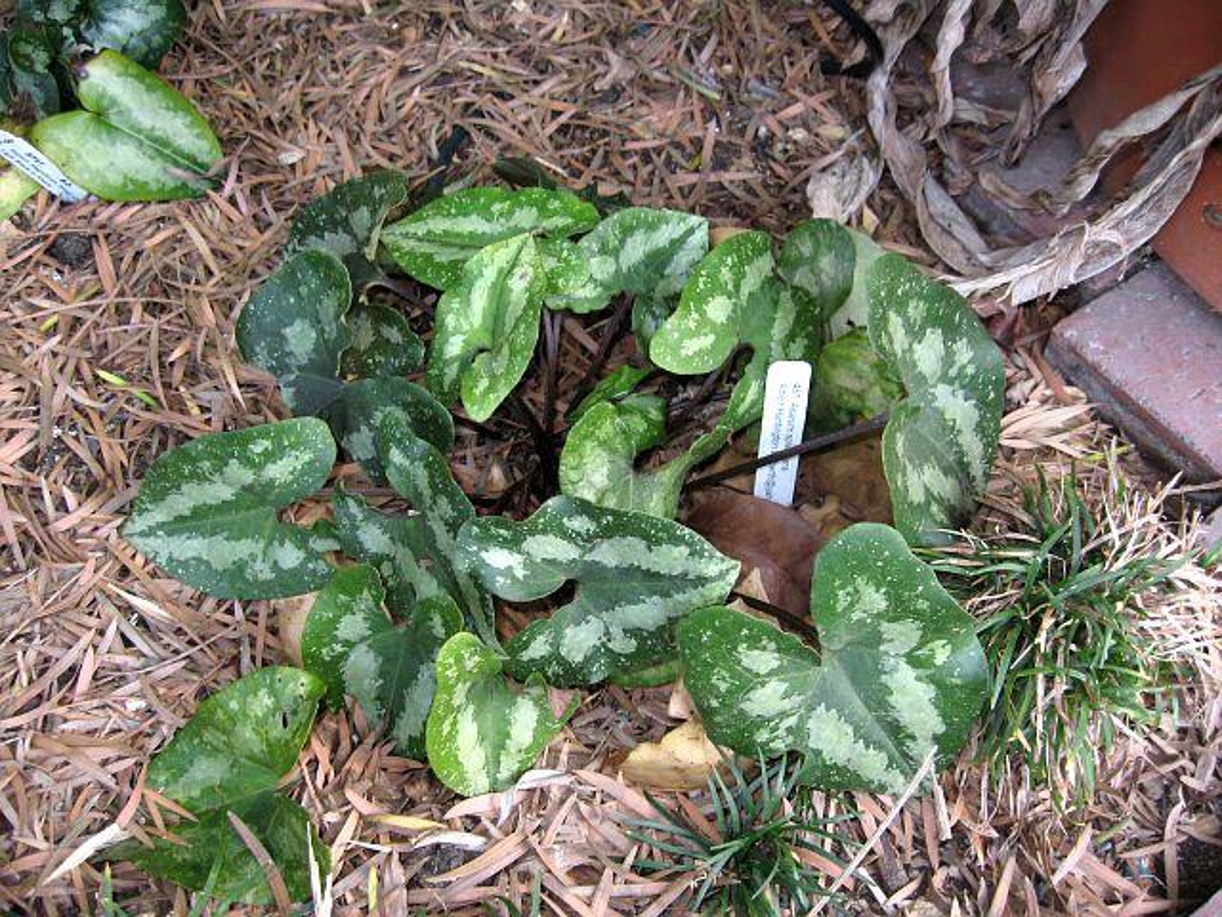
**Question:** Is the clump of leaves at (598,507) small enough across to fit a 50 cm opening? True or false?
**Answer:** True.

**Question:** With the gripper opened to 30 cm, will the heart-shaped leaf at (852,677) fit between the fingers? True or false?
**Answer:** True.

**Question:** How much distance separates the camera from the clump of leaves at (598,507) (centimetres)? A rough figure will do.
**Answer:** 79 cm.

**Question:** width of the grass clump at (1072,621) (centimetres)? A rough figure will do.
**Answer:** 16 cm.

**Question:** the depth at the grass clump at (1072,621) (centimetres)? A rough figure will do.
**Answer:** 78 cm.

